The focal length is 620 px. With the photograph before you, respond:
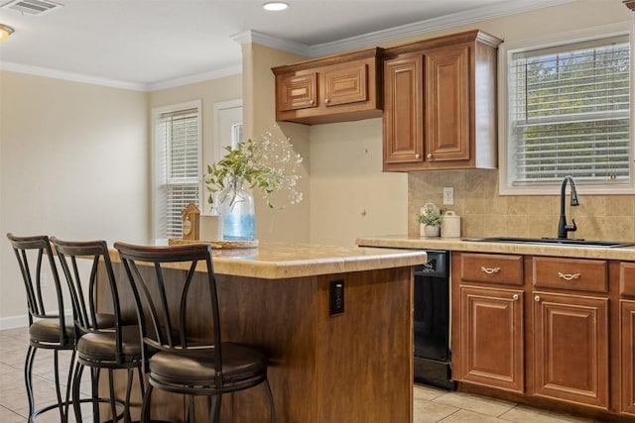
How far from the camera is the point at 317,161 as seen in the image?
5254 millimetres

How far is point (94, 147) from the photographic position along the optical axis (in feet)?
21.1

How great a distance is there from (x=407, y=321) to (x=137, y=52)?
3941mm

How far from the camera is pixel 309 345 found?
6.98 feet

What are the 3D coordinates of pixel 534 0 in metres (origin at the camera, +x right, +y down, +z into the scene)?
(1.38, -1.34, 3.96)

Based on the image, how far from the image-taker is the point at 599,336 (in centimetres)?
318

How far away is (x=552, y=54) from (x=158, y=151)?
4361 millimetres

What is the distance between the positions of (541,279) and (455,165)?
997mm

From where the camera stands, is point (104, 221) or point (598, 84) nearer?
point (598, 84)

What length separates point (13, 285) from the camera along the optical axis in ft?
19.0

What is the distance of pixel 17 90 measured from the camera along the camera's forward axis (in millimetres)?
5844

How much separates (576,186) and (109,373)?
2902mm

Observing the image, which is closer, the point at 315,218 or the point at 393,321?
the point at 393,321

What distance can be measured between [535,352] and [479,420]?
487mm

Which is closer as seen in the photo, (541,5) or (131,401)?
(131,401)

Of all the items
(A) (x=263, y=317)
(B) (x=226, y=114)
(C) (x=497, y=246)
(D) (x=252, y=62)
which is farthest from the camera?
(B) (x=226, y=114)

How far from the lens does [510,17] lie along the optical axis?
13.5ft

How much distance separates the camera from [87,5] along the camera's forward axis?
13.6 ft

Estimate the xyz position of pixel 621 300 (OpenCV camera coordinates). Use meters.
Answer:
(1.52, 0.45, 3.12)

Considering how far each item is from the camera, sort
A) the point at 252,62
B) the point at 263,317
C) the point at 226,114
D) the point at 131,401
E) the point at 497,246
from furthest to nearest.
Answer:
the point at 226,114
the point at 252,62
the point at 497,246
the point at 131,401
the point at 263,317

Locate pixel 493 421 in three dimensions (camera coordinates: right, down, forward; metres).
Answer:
(0.93, 1.11, 3.28)

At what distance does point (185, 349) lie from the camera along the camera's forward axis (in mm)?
2080

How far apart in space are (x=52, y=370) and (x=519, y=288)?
3155mm
